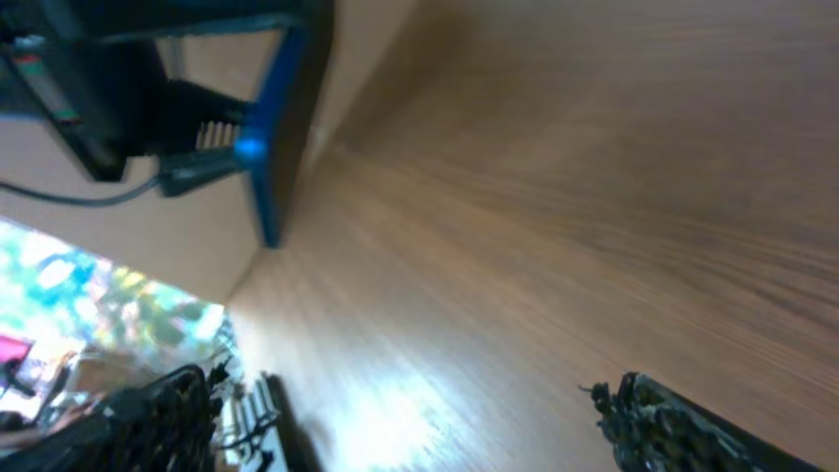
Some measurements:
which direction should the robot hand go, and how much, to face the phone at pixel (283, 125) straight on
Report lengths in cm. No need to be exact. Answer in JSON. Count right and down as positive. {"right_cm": -5, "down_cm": -4}
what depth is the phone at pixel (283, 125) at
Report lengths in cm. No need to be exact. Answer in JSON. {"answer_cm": 16}
